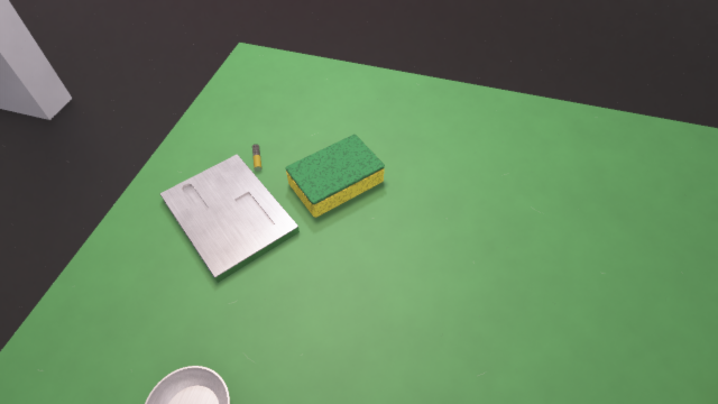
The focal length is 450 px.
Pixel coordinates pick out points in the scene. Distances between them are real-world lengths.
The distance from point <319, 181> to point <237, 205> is 0.109 m.
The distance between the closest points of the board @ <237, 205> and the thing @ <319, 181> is 0.027 m.
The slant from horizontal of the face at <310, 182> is 0°.
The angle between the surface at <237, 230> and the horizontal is 0°.
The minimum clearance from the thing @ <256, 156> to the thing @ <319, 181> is 0.045 m.
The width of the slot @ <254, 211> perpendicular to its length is 0.021 m.
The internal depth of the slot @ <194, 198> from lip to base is 0.004 m.
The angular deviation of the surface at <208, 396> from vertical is 89°.
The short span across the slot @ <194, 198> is 0.014 m.
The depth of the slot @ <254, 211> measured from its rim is 0.004 m.
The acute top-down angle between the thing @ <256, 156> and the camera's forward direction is 12°.
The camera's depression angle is 53°.
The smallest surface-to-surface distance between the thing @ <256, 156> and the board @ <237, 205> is 0.007 m.
